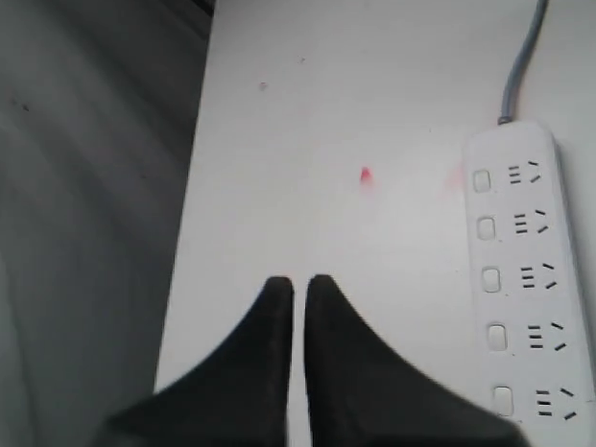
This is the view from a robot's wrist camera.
Along the camera's viewing axis, the strip seen at (527, 282) is 34.4 centimetres out.
Between the spot at (498, 116) and the spot at (344, 404), the greater distance from the camera belongs to the spot at (498, 116).
The camera is separated from the spot at (559, 377) by 31.2 centimetres.
Comparing how far the spot at (150, 316) and the spot at (198, 96) are from the camera, the farther is the spot at (198, 96).
From the camera's viewpoint, the closer of the spot at (194, 122) and the spot at (66, 23) is the spot at (66, 23).
The strip seen at (527, 282) and the spot at (498, 116) are 17.0 centimetres apart.
